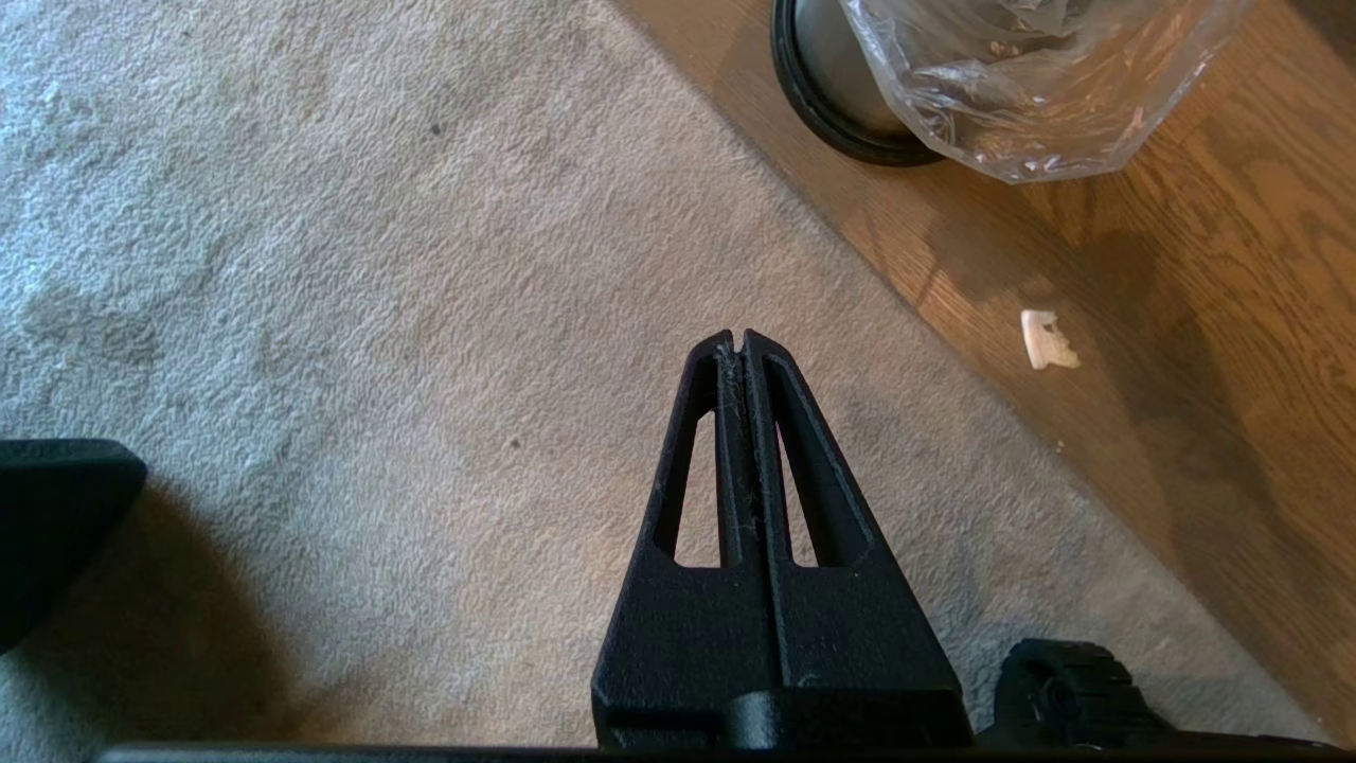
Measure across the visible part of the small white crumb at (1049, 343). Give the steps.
Actual size ≈ 5.2 cm
Opposite edges: (1039, 310), (1056, 365)
Size in pixels = √((1056 − 1039)² + (365 − 310)²) = 58 px
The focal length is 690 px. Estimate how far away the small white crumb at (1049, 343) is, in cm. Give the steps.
Distance from the camera = focal length × actual size / size in pixels = 690 × 5.2 / 58 = 61.9 cm
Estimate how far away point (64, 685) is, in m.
0.623
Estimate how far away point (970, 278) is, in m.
0.614
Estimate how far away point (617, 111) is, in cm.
59.8
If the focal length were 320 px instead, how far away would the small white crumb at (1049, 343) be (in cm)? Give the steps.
Distance from the camera = focal length × actual size / size in pixels = 320 × 5.2 / 58 = 28.7 cm
